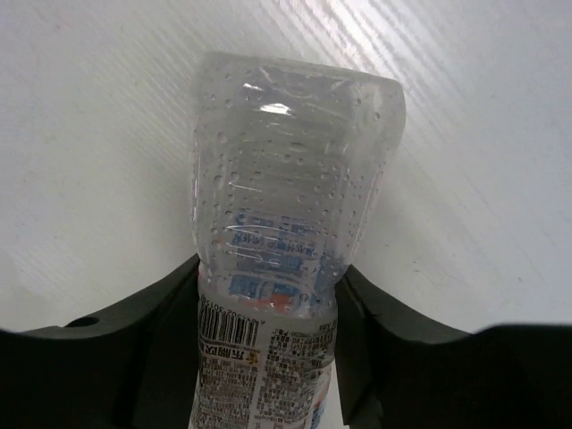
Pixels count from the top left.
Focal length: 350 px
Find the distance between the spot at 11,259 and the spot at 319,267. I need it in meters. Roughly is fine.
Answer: Approximately 0.20 metres
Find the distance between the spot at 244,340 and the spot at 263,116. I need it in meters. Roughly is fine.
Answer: Approximately 0.08 metres
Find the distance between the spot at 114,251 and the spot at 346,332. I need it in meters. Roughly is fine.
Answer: Approximately 0.15 metres
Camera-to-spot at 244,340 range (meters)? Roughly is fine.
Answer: Approximately 0.12 metres
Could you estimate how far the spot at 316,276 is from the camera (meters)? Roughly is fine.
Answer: Approximately 0.12 metres
